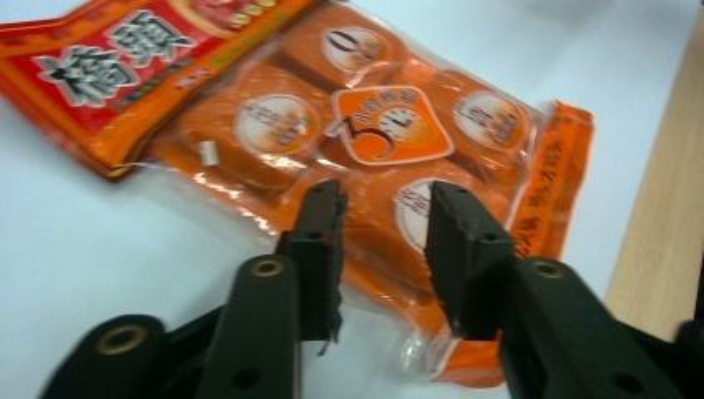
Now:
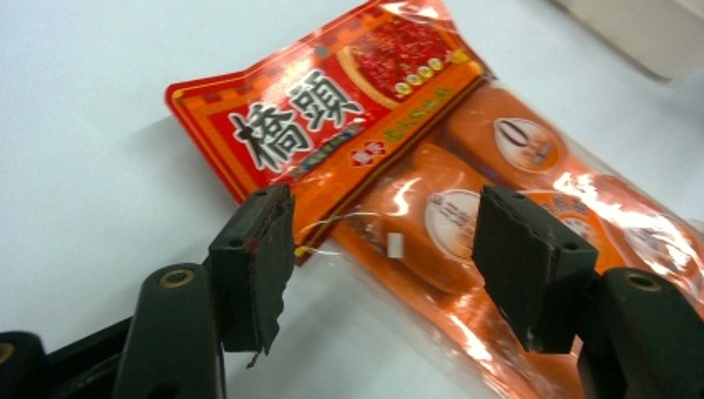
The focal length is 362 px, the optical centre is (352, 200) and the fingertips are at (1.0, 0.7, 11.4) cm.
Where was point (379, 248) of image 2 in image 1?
[194, 157]
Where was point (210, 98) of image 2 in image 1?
[9, 42]
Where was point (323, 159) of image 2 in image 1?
[149, 91]
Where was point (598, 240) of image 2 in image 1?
[422, 124]
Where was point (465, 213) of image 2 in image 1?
[278, 114]
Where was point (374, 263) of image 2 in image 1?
[188, 169]
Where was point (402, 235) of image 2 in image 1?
[214, 141]
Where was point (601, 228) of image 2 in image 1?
[429, 113]
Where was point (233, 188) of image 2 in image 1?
[40, 122]
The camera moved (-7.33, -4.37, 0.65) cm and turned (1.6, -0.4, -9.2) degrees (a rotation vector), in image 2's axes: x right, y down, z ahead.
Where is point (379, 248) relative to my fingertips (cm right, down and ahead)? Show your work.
Same point in image 1: (194, 157)
Lens distortion: small
With the camera's turn undone = (194, 157) rotated by (-1.6, 0.4, 9.2) degrees = (206, 143)
Parallax in x = 206 − 379 = -173 px
Pixels from centre = 206 − 352 = -146 px
Depth = (focal length × move right − pixels from centre × move ahead) / parallax = (362 × (-7.33) − (-146) × 0.65) / (-173) = (-2653.46 − (-94.9)) / (-173) = -2558.56 / (-173) = 14.8 cm
Right of the camera = (x − centre x) × depth / focal length = (379 − 352) × 14.8 / 362 = 1.1 cm
Down from the camera = (y − centre y) × depth / focal length = (248 − 200) × 14.8 / 362 = 2.0 cm
Offset = (right, down, depth) − fingertips = (1.1, 2.0, 14.8) − (1.0, 0.7, 11.4) = (0.1, 1.3, 3.4) cm
Between the fingers? no
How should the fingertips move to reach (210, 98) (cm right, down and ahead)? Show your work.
Same point in image 1: (9, 42)
Lens distortion: small
With the camera's turn undone = (9, 42) rotated by (-1.6, 0.4, 9.2) degrees = (47, 4)
Parallax in x = 47 − 210 = -163 px
Pixels from centre = 47 − 352 = -305 px
Depth = (focal length × move right − pixels from centre × move ahead) / parallax = (362 × (-7.33) − (-305) × 0.65) / (-163) = (-2653.46 − (-198.25)) / (-163) = -2455.21 / (-163) = 15.1 cm
Right of the camera = (x − centre x) × depth / focal length = (210 − 352) × 15.1 / 362 = -5.9 cm
Down from the camera = (y − centre y) × depth / focal length = (98 − 200) × 15.1 / 362 = -4.3 cm
Offset = (right, down, depth) − fingertips = (-5.9, -4.3, 15.1) − (1.0, 0.7, 11.4) = (-6.9, -5.0, 3.7) cm
Between the fingers? no
